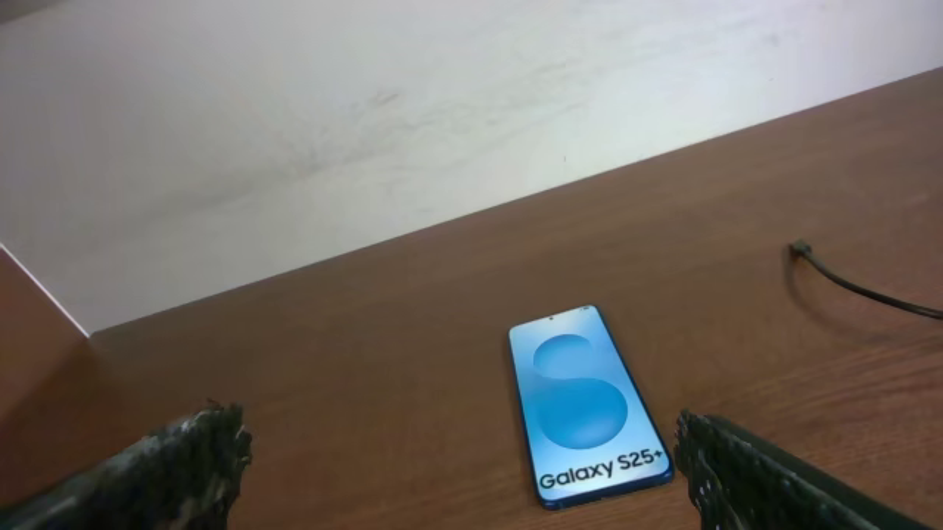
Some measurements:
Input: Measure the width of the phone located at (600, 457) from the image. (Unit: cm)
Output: 7.6
